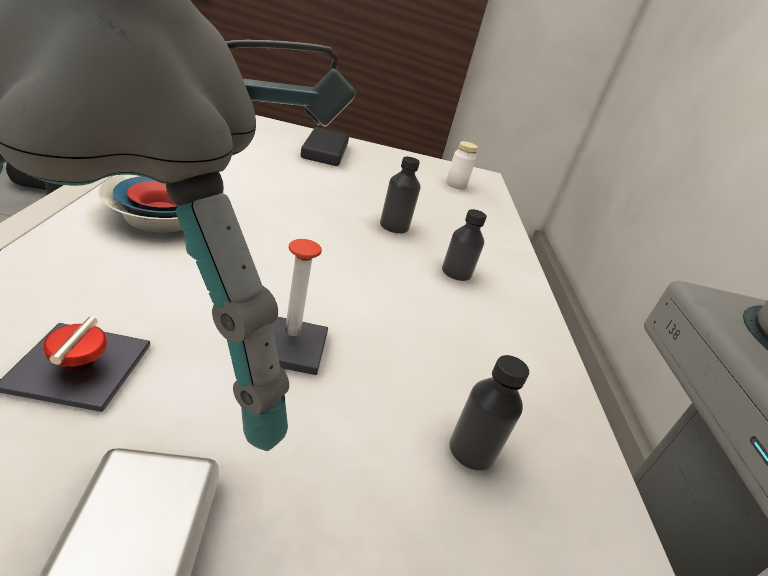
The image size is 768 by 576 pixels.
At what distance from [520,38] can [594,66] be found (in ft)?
1.264

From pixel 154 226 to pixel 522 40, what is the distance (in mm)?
2147

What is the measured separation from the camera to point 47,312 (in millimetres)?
529

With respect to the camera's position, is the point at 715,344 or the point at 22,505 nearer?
the point at 22,505

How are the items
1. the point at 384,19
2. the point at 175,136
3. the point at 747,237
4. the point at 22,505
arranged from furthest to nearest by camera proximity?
the point at 384,19 → the point at 747,237 → the point at 22,505 → the point at 175,136

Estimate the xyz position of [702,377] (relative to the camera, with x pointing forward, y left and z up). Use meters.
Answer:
(0.504, -0.330, -0.093)

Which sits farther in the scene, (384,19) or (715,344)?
(384,19)

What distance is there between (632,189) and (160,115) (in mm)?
2097

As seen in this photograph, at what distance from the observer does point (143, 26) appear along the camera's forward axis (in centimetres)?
17.9

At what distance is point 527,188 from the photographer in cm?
266.1

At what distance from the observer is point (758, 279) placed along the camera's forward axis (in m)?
1.255

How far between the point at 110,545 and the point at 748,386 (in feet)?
1.771

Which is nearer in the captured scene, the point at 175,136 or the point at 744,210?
the point at 175,136

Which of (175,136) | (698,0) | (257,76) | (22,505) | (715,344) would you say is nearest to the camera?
(175,136)

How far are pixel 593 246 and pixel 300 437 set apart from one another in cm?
200.9

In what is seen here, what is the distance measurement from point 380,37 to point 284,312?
1.972 m

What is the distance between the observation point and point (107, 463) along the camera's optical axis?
0.372 metres

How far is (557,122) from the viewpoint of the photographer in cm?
246.6

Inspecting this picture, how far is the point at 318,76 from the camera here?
230.7 cm

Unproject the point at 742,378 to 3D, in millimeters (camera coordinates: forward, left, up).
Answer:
(456, -337, -85)

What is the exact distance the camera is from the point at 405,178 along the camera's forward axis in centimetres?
82.7

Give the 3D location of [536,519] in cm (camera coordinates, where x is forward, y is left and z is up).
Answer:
(44.9, -14.1, -21.4)

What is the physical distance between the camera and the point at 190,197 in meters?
0.204
